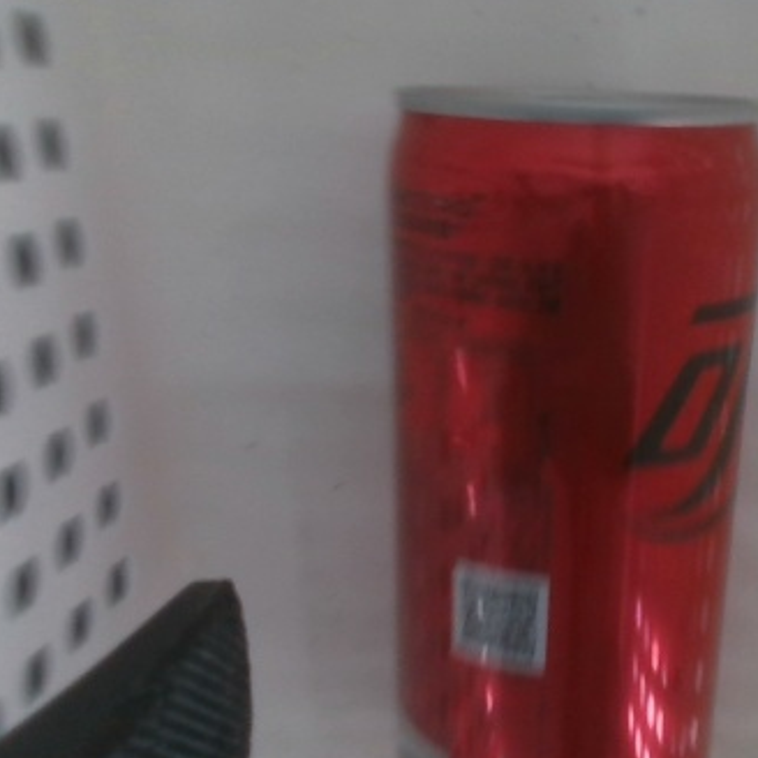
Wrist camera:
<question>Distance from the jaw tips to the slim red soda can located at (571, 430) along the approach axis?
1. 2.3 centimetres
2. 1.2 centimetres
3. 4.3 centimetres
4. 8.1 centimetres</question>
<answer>3.</answer>
